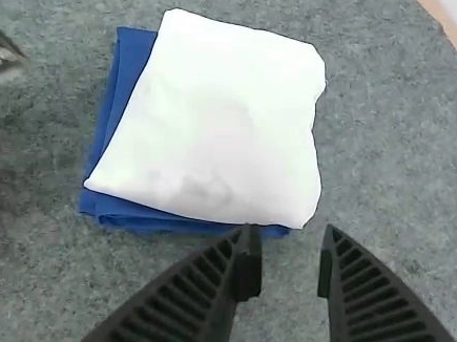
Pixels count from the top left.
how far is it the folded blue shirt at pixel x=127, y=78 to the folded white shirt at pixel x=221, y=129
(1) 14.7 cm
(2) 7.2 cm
2
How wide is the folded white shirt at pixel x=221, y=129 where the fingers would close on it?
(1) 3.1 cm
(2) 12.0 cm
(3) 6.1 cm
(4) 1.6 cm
2
